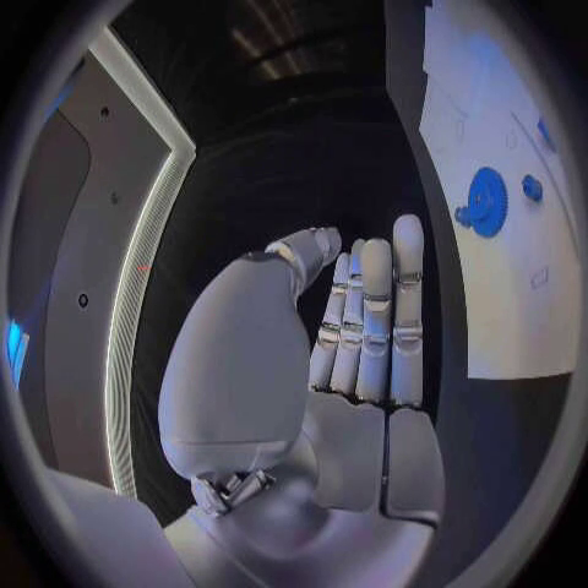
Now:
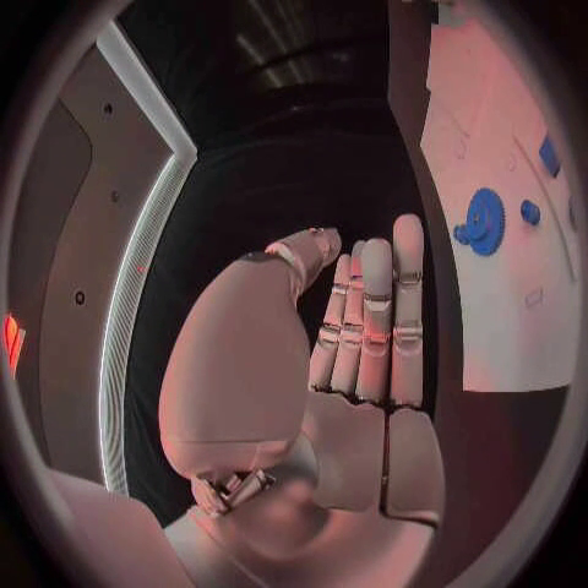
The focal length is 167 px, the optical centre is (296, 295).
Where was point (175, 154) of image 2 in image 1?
[174, 153]
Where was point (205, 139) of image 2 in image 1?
[203, 135]
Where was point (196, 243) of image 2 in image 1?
[197, 240]
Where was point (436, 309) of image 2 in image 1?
[439, 296]
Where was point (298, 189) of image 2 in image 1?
[297, 181]
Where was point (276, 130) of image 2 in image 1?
[274, 123]
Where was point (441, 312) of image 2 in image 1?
[445, 299]
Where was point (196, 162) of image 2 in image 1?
[195, 159]
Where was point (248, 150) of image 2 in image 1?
[246, 144]
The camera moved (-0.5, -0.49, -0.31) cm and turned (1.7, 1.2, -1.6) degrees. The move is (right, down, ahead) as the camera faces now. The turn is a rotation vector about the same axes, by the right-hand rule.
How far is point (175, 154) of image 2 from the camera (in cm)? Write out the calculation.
Same point in image 1: (174, 153)
Lens distortion: too large to triangulate
Depth: about 106.1 cm
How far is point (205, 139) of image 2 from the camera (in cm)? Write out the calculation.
Same point in image 1: (203, 135)
Lens distortion: too large to triangulate
Depth: about 112.6 cm
